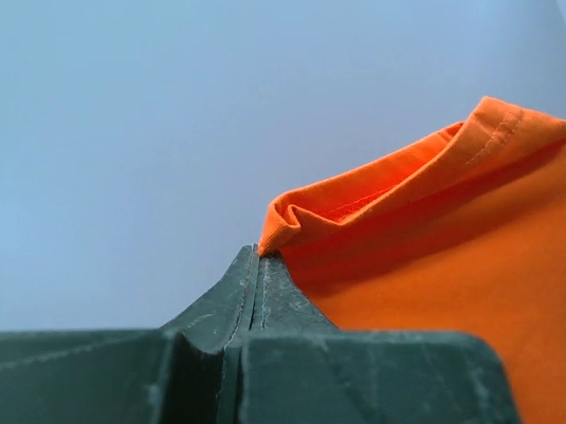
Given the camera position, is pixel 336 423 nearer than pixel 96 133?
Yes

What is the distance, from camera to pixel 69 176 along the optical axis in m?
0.51

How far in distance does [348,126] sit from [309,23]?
5.93 inches

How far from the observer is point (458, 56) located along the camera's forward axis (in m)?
0.70

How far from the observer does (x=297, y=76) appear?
0.57 meters

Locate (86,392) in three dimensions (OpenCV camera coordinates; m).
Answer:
(-0.015, 0.014, 0.031)

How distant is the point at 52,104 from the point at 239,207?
26.2cm

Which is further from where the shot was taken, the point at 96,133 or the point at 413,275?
the point at 96,133

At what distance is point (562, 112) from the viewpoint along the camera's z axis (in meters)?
0.85

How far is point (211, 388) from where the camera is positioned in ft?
0.16

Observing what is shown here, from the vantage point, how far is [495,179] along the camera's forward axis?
19.6cm

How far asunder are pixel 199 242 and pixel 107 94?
22.0 cm

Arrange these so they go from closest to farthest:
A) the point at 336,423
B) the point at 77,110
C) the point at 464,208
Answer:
the point at 336,423 → the point at 464,208 → the point at 77,110

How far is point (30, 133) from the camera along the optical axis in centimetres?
48.9

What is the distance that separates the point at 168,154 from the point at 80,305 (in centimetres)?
22.5

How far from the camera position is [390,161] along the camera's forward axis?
17.7 centimetres

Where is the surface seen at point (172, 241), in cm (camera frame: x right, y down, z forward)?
(-14.7, 3.9, 55.0)

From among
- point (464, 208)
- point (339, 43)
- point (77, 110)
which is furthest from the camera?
point (339, 43)

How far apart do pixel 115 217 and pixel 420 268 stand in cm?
43.1

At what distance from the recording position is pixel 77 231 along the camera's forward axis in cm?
51.8

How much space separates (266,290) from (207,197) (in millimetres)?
464

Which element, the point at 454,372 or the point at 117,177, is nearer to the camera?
the point at 454,372

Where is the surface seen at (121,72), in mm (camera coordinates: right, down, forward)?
(-200, -172, 504)
